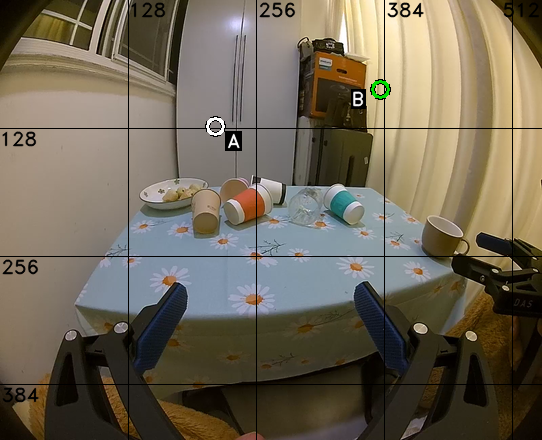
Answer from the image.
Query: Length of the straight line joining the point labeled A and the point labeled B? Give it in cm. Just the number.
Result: 129.1
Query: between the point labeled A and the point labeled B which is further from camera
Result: point labeled A
